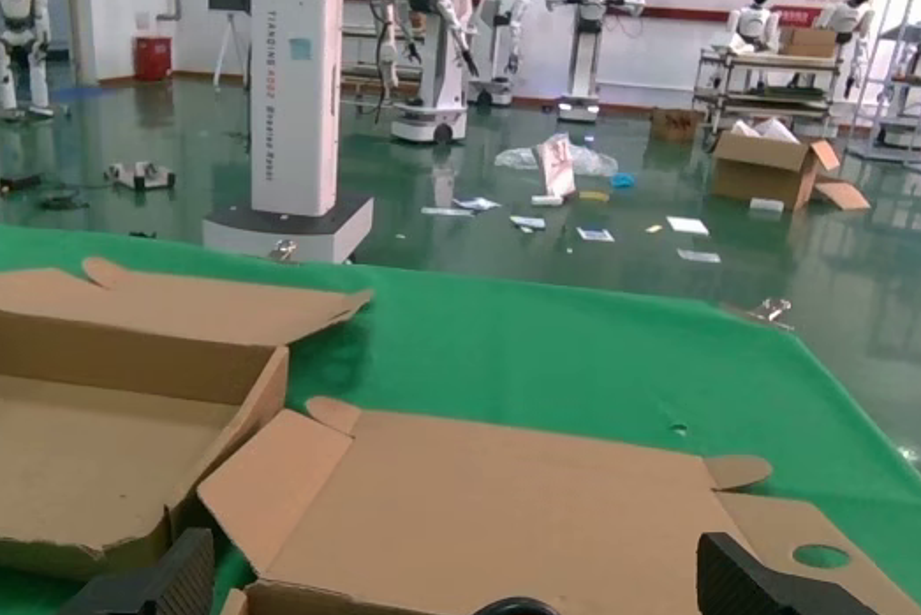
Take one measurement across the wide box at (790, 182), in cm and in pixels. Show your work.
Real size ≈ 39.9 cm
Opposite edges: (788, 209), (794, 144)
Size in pixels = √((794 − 788)² + (209 − 144)²) = 65 px
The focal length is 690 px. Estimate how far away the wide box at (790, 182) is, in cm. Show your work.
Distance = focal length × real size / size in pixels = 690 × 39.9 / 65 = 423.6 cm
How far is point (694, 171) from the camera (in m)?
5.158
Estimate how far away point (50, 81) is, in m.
6.479
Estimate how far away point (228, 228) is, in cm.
251.7
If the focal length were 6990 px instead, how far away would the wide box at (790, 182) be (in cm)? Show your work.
Distance = focal length × real size / size in pixels = 6990 × 39.9 / 65 = 4290.8 cm
